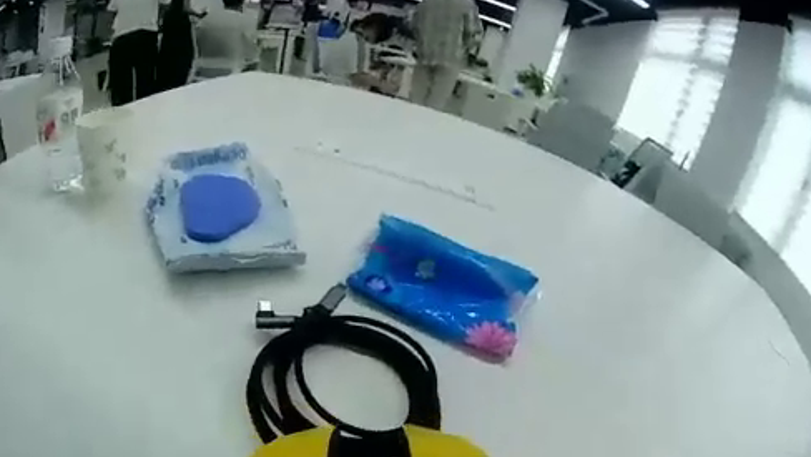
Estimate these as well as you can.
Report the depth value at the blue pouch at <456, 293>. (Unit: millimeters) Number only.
262

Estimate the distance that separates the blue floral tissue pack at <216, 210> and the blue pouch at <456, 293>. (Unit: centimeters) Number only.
21.4

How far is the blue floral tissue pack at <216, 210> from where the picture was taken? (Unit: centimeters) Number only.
28.5

